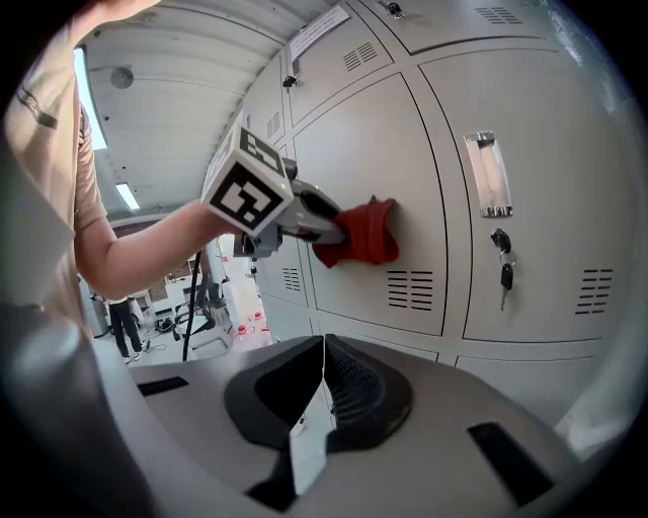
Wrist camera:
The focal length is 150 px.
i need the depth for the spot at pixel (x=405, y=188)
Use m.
~0.185m
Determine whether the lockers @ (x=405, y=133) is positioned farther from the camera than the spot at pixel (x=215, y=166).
yep
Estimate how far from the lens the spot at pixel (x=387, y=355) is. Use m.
~0.076m
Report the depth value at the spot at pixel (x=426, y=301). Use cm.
~19.3cm
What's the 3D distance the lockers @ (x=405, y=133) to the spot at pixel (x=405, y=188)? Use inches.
~3.2in
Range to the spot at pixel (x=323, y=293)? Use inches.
~13.0in
